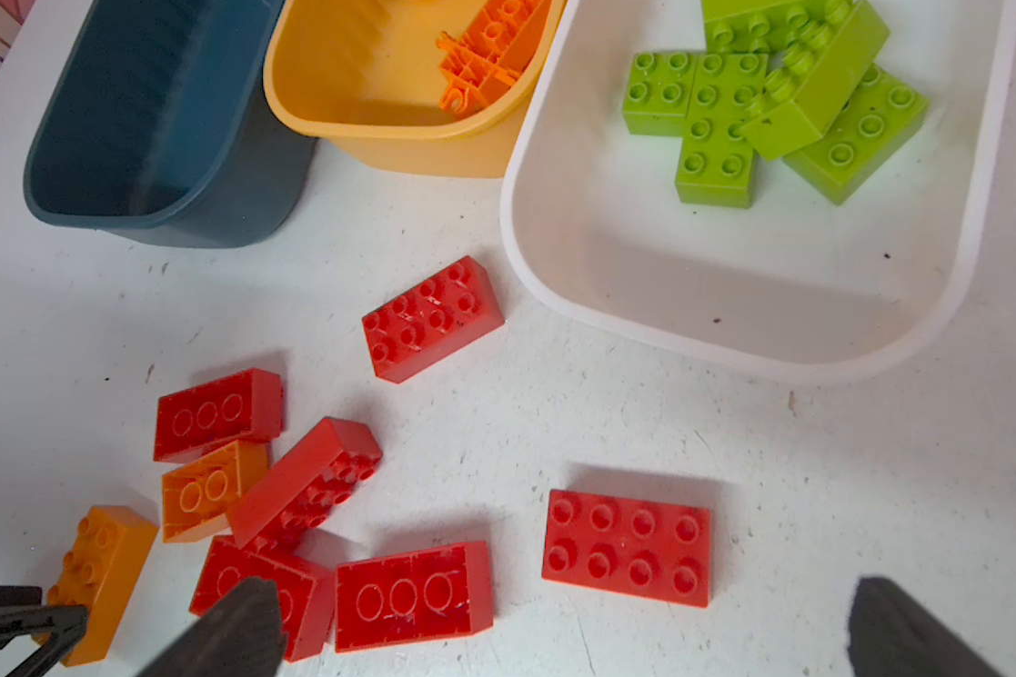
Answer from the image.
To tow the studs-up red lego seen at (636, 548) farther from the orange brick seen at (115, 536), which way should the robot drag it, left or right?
right
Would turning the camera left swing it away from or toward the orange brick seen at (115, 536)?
toward
